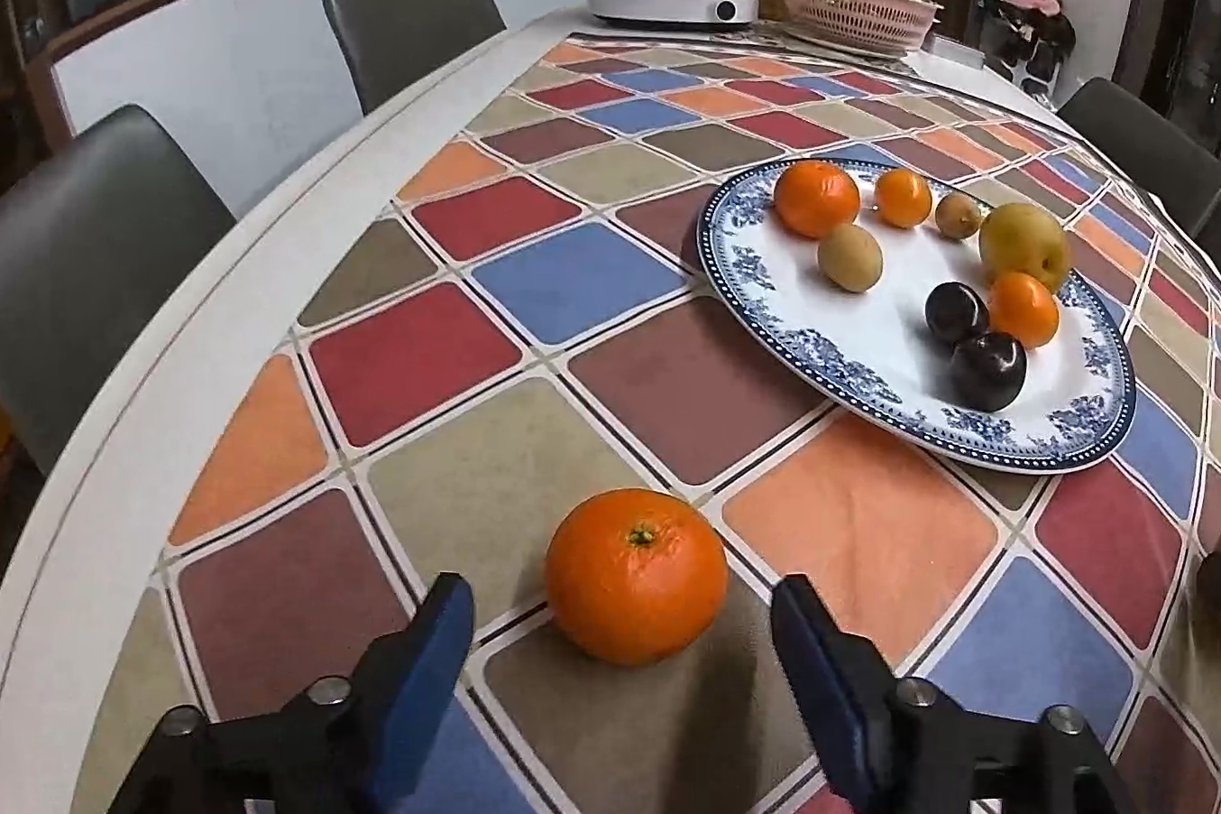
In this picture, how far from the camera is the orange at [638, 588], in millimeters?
108 mm

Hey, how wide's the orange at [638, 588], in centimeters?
3.9 cm

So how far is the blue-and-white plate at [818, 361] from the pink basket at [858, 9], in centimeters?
64.3 cm

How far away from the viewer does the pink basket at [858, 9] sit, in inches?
19.1 in

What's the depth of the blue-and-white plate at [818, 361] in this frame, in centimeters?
17.1 cm

